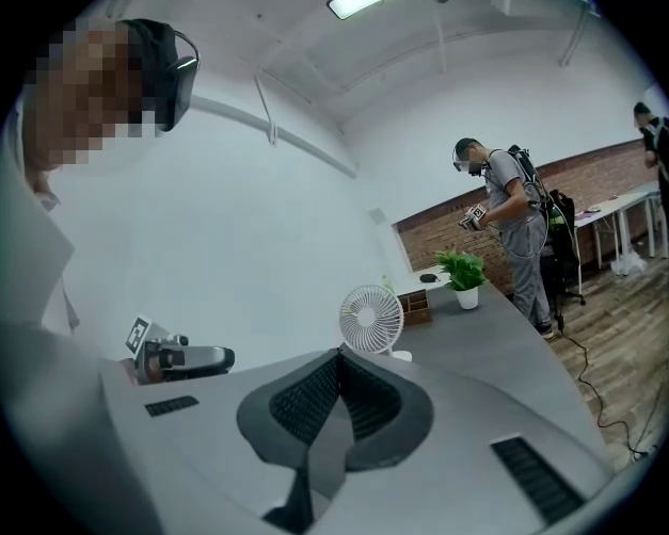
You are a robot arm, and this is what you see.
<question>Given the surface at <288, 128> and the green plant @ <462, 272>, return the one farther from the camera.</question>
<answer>surface at <288, 128></answer>
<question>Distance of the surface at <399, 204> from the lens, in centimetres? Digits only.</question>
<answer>212.5</answer>
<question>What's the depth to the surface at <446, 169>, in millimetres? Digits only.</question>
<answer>1702</answer>
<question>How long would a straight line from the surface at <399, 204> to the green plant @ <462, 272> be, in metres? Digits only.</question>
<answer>1.796</answer>
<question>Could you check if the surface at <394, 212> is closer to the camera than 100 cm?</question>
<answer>No</answer>
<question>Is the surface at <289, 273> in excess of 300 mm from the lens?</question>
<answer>Yes</answer>
